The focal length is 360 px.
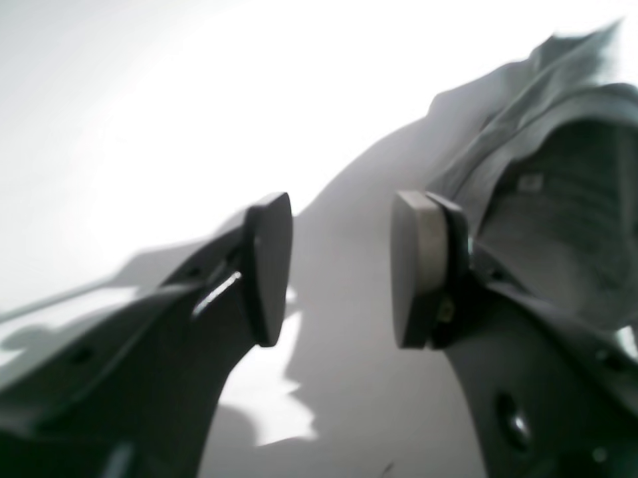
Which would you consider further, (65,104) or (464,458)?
(65,104)

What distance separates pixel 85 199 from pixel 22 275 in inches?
3.53

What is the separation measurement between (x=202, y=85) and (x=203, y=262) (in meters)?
0.251

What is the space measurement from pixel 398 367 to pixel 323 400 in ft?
0.194

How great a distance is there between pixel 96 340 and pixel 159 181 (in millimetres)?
265

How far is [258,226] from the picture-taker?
0.303ft

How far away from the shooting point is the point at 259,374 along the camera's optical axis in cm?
27.0

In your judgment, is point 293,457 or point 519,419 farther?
point 293,457

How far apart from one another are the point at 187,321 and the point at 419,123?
0.220 metres

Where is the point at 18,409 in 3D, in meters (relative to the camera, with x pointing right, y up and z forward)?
(-0.039, -0.022, 0.050)

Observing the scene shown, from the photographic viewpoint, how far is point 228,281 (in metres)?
0.085

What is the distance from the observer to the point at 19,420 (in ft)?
0.156

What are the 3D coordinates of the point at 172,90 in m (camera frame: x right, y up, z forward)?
(-0.118, 0.121, 0.304)

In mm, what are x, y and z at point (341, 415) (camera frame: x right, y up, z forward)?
(17, -124, 250)

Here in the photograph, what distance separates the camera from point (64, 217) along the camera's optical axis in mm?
324

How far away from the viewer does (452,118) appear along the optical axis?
24.0 centimetres

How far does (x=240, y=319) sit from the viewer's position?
0.305 feet

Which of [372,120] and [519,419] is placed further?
[372,120]

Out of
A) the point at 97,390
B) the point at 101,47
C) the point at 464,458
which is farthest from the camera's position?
the point at 101,47

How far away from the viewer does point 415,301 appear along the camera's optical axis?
3.36 inches

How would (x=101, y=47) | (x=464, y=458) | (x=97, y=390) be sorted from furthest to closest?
(x=101, y=47)
(x=464, y=458)
(x=97, y=390)

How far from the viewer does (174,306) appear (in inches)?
2.79

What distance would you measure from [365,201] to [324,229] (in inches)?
1.39
